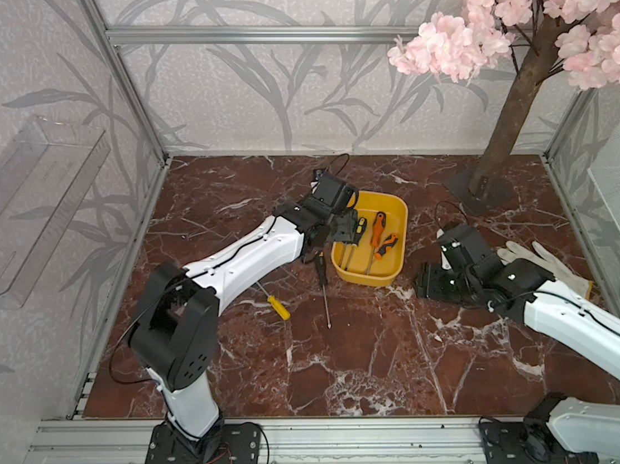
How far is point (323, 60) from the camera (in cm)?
104.0
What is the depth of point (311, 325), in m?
0.90
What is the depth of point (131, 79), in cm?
104.6
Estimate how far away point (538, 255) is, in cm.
100.4
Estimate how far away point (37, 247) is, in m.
0.60
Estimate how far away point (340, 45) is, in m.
1.00
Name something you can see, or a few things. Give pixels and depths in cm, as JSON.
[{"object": "aluminium front rail", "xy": [288, 445], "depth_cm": 76.2}, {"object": "dark metal tree base plate", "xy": [504, 197], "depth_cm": 112.6}]
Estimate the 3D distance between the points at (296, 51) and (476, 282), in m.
0.70
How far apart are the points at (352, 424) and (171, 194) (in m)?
0.74
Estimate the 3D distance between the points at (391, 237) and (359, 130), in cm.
36.0
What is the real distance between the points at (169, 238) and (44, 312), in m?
0.31
